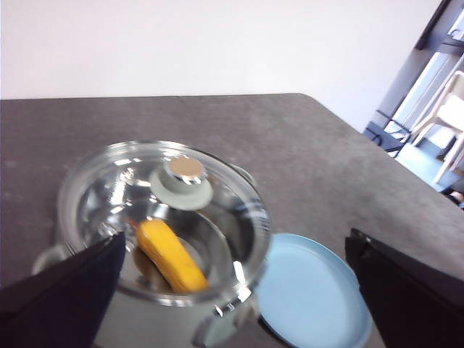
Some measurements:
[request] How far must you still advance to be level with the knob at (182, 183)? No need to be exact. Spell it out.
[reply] twenty centimetres
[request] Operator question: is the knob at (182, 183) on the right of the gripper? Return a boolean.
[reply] false
